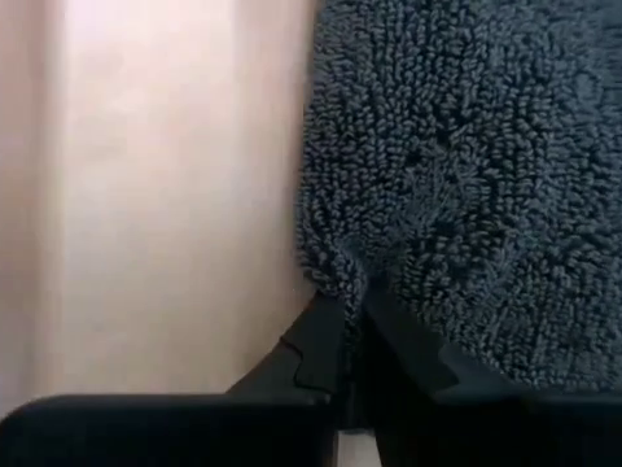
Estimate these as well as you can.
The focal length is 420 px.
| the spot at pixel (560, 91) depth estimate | 11.9 centimetres |
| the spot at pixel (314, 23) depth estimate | 11.5 centimetres |
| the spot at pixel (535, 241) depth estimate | 11.4 centimetres |
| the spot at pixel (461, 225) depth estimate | 11.3 centimetres |
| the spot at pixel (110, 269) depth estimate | 10.1 centimetres |
